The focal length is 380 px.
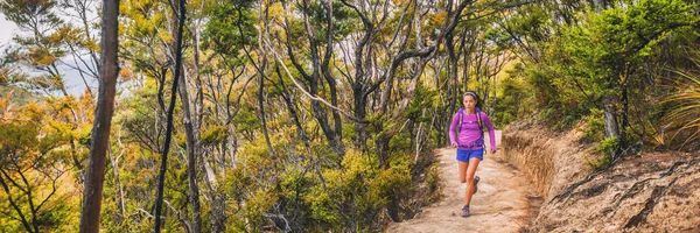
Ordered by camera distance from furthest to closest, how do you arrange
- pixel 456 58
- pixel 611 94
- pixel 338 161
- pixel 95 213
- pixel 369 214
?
pixel 456 58 > pixel 338 161 > pixel 369 214 > pixel 611 94 > pixel 95 213

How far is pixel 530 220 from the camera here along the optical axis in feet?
14.5

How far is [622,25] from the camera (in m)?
2.90

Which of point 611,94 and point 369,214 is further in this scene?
point 369,214

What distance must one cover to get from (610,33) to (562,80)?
1.16 meters

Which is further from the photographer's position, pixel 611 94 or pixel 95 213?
pixel 611 94

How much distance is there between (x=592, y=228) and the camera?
2672 millimetres

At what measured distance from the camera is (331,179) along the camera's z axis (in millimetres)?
5711

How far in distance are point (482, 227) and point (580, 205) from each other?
1.40 m

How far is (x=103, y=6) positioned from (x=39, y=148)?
5.86 metres

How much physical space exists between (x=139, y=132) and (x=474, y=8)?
1544cm

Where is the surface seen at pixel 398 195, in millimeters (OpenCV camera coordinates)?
(874, 1421, 6918)

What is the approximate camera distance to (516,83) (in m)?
13.2

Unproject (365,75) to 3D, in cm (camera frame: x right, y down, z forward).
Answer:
(30, -79, 729)

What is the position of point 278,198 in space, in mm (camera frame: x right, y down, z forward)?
(-1489, 1707, 7953)

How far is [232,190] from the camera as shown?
873cm

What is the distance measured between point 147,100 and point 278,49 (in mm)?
8114

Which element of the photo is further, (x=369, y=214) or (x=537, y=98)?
(x=537, y=98)

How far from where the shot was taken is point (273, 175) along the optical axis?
28.2 feet

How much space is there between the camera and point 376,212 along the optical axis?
19.3 ft

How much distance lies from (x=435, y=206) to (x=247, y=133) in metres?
15.2

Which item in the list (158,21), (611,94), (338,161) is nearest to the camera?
(611,94)

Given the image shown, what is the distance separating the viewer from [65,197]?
8.43 m
